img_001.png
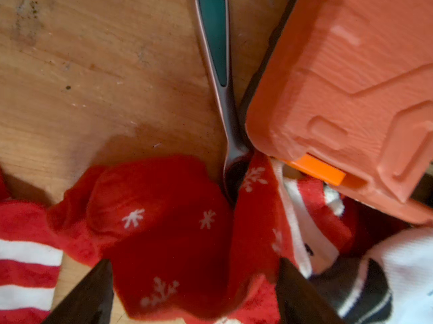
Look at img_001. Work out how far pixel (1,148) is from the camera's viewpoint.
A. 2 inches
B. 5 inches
B.
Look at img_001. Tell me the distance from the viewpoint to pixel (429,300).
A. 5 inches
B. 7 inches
B.
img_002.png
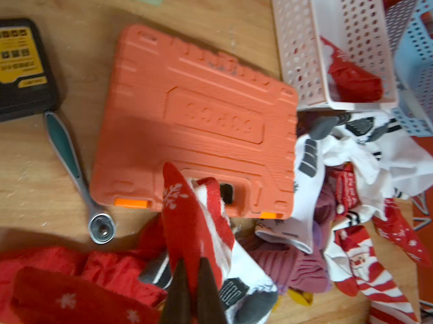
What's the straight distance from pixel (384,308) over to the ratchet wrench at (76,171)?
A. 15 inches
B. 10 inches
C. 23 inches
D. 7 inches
C.
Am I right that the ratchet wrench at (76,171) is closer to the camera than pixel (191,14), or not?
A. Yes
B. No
A.
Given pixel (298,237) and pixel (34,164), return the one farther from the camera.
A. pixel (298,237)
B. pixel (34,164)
A.
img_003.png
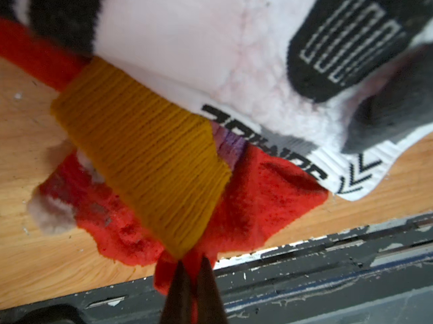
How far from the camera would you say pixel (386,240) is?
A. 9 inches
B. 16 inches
A.
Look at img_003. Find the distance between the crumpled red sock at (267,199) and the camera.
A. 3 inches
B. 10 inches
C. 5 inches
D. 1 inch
C.
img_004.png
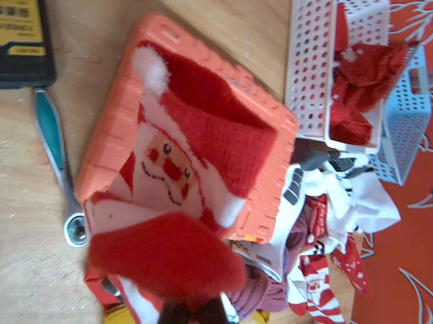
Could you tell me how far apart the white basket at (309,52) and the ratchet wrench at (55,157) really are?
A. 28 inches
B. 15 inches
B.
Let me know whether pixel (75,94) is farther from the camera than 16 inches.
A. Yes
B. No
B.
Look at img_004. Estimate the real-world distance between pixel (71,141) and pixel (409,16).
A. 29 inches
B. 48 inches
A.
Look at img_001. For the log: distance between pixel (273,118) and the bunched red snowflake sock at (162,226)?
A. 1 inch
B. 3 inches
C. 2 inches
B.
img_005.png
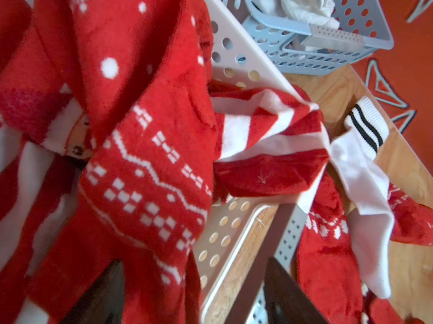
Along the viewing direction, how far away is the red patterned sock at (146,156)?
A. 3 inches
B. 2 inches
A.
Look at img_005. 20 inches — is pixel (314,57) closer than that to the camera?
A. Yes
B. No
A.
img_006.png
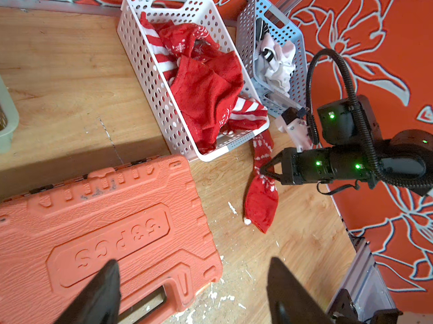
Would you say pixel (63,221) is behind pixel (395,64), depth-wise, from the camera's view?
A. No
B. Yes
A.
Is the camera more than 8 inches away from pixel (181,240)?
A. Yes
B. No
A.
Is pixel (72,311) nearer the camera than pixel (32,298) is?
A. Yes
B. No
A.
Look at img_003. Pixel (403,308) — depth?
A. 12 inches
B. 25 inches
A.
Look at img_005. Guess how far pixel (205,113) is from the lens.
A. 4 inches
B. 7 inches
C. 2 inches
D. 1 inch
A.
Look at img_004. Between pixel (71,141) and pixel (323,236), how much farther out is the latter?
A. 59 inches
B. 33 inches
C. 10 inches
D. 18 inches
C.
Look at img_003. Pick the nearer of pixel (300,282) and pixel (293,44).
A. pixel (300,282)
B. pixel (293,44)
B.
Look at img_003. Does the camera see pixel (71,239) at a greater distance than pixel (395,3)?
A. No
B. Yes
B.
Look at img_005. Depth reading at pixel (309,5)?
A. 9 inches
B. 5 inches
A.
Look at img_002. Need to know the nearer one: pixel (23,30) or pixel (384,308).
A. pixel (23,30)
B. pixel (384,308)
A.
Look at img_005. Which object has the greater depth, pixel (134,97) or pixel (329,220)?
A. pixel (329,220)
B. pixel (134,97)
A.
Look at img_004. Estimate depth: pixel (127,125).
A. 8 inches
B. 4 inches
A.
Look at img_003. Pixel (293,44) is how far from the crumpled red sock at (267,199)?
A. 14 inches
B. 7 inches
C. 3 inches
C.
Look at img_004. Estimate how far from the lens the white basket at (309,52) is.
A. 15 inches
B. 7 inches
A.
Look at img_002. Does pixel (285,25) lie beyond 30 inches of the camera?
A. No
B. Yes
A.
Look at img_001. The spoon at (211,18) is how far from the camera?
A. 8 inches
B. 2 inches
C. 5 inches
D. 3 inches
C.
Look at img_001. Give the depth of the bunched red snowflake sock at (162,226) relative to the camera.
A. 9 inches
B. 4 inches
B.
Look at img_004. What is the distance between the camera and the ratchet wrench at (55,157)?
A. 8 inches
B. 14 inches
A.
